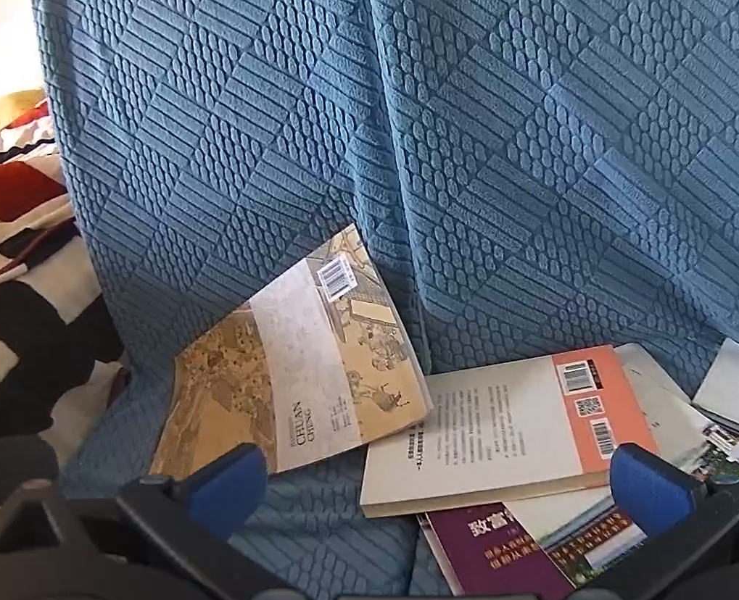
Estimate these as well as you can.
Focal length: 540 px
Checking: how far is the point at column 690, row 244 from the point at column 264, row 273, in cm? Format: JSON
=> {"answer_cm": 37.4}
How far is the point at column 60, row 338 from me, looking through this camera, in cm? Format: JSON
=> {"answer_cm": 49.1}
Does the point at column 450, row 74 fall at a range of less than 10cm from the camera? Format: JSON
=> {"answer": false}
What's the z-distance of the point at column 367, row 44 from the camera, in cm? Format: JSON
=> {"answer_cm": 37.5}
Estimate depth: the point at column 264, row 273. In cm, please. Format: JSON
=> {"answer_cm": 50.5}
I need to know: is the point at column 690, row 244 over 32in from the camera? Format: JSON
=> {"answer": false}
